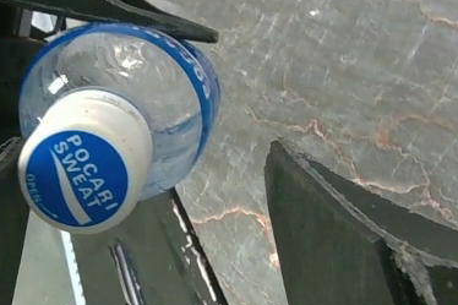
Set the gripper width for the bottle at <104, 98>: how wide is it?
Close to 6.1 cm.
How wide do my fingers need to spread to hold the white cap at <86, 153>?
Something like 2.9 cm.
